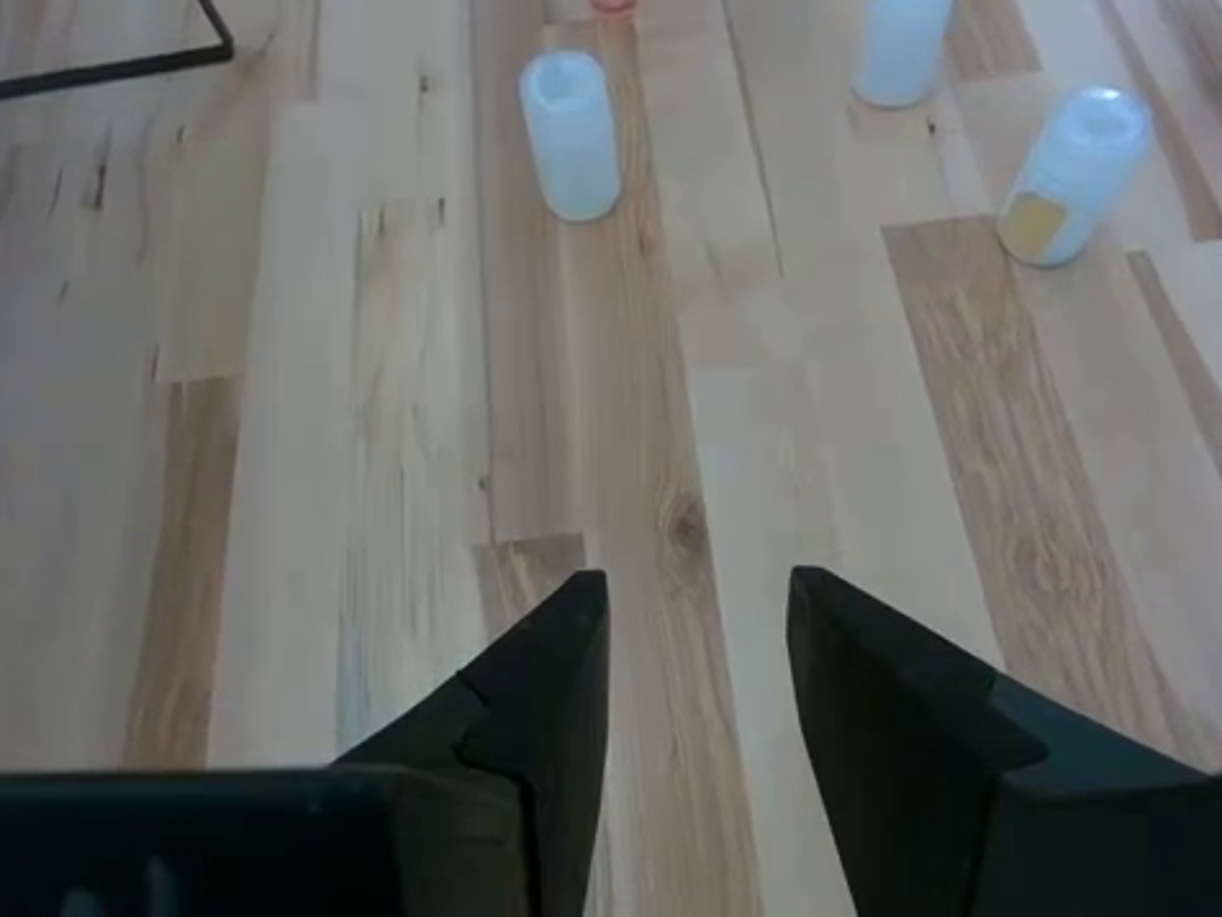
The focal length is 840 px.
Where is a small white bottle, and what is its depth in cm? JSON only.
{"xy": [1094, 142], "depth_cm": 27.5}
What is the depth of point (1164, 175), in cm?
34.1
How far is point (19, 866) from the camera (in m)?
0.037
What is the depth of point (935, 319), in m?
0.322
